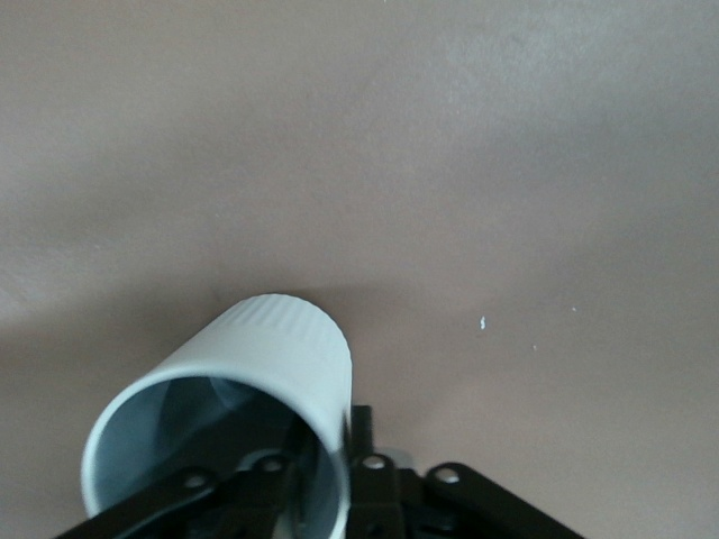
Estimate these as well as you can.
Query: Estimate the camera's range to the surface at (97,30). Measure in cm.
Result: 18.4cm
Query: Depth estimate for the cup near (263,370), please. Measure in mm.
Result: 131mm
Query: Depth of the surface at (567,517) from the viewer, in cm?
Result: 22.6cm
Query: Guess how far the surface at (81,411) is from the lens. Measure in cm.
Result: 21.8cm
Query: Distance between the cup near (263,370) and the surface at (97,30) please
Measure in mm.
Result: 165mm
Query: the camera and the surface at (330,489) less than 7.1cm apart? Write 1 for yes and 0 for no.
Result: 0
